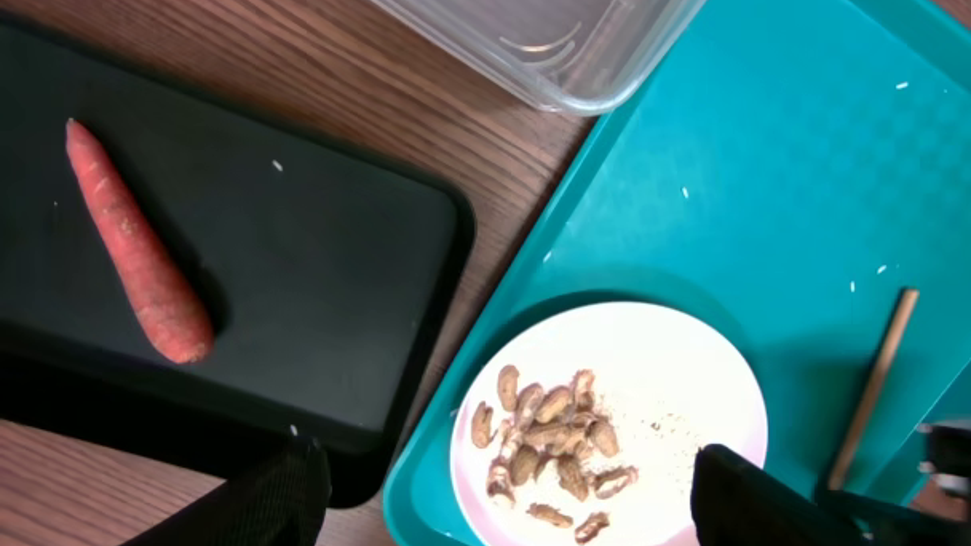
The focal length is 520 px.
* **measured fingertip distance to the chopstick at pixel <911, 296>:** 32 cm
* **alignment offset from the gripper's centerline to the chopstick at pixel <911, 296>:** right by 24 cm, then down by 7 cm
